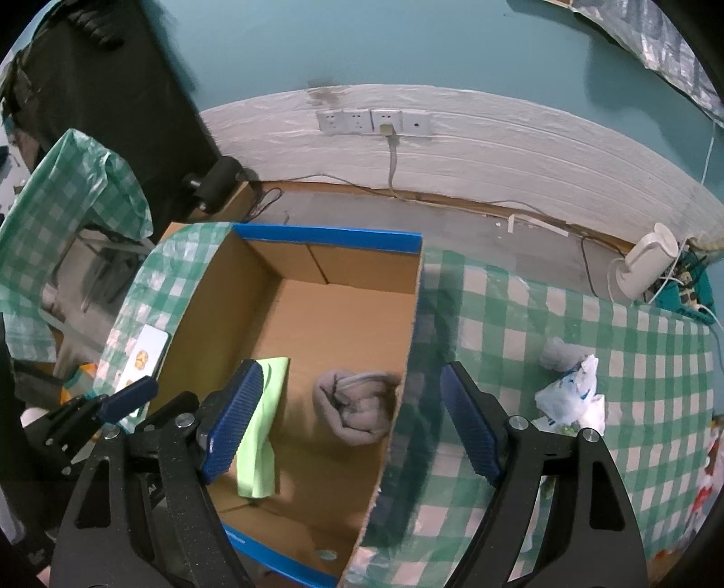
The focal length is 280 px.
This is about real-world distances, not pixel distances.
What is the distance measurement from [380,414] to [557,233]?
36.07 inches

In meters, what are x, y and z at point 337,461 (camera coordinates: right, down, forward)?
(-0.013, 0.178, 0.258)

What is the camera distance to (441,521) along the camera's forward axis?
7.86 inches

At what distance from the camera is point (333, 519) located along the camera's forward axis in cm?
22.5

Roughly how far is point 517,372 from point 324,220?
0.809 m

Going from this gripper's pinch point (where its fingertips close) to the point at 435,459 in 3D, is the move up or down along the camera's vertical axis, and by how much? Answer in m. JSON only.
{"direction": "down", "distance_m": 0.128}

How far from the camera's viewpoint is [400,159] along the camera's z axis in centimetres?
79.0

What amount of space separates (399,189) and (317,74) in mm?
472

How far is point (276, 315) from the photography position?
1.194 feet

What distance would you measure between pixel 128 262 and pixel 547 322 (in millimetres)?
1560

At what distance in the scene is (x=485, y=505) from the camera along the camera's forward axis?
20.4 cm

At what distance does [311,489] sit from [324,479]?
2.0cm

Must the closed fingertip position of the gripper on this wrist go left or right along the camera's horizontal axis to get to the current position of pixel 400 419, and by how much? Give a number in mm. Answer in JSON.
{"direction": "right", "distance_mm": 51}

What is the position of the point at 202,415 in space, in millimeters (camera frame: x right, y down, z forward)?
(-48, 40, 76)

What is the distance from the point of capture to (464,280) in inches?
12.47

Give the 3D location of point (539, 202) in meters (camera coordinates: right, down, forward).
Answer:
(0.599, -0.286, 0.705)

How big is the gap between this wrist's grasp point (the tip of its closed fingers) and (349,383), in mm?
77

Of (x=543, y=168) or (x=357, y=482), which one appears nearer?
(x=357, y=482)

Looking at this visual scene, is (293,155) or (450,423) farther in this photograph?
(293,155)

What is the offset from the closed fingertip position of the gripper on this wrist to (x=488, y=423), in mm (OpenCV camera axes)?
(41, 4, -57)

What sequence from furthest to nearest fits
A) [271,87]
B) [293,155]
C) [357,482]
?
[293,155], [271,87], [357,482]

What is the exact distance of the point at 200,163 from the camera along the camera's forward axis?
901mm

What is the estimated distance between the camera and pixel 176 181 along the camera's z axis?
0.828 meters

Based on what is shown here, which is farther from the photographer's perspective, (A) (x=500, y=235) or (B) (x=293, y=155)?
(B) (x=293, y=155)

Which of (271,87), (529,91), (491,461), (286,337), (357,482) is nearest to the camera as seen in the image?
(491,461)

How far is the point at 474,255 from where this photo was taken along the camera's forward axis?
0.772 meters

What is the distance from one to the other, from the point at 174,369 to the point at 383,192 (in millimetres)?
862
